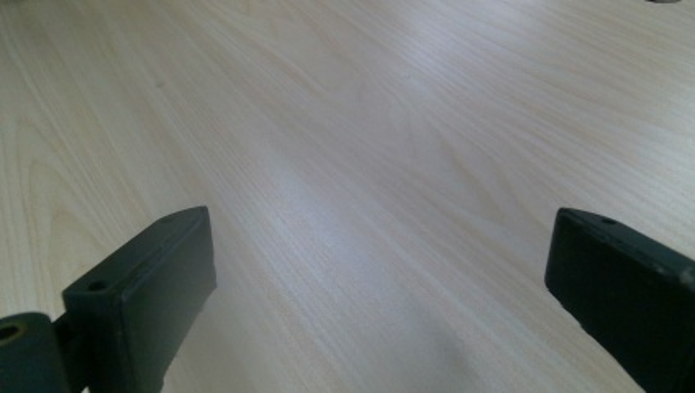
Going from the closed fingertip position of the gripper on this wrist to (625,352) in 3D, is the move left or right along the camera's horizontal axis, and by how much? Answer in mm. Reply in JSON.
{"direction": "right", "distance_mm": 51}

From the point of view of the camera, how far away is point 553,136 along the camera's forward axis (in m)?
0.20

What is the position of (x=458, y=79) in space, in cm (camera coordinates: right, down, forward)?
(7.2, -7.6, 22.8)

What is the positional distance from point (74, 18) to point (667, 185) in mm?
405

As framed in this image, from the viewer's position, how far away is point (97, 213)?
17.5 cm

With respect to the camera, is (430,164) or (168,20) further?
(168,20)

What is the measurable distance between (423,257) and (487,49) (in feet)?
0.54

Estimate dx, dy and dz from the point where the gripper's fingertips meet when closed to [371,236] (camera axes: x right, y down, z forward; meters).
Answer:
(0.003, 0.010, 0.057)

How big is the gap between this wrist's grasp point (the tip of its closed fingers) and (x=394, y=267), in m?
0.06

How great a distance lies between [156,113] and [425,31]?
19.1 cm

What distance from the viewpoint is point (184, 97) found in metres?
0.22

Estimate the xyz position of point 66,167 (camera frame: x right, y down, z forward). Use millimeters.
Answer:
(-151, -16, 191)

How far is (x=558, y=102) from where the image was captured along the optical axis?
0.22 m

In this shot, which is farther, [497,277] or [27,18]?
[27,18]

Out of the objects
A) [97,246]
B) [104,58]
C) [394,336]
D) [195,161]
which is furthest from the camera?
[104,58]

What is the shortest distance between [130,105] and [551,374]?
0.850 feet

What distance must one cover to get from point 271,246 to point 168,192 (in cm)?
6.4

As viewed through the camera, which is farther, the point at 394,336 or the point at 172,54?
the point at 172,54

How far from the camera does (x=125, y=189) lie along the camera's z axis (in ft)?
0.60

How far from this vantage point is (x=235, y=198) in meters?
0.18

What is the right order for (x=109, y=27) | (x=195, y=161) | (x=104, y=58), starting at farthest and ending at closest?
(x=109, y=27), (x=104, y=58), (x=195, y=161)

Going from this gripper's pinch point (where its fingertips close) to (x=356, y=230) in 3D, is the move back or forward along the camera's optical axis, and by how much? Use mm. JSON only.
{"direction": "forward", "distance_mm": 58}

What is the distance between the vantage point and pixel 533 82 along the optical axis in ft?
0.74

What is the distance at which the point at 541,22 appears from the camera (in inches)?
10.32

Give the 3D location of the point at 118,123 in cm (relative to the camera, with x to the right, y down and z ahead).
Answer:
(-13.4, -4.4, 20.9)

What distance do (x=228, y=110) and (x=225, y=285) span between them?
4.32 inches

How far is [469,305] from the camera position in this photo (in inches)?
5.95
